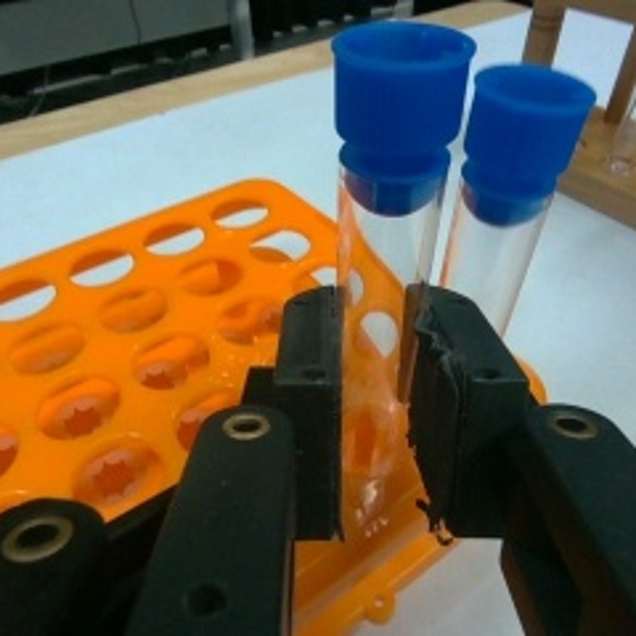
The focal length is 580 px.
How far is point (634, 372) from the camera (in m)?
0.192
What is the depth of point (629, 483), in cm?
6.2
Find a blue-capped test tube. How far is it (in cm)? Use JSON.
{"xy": [533, 102], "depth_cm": 7.6}
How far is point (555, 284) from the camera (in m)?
0.226
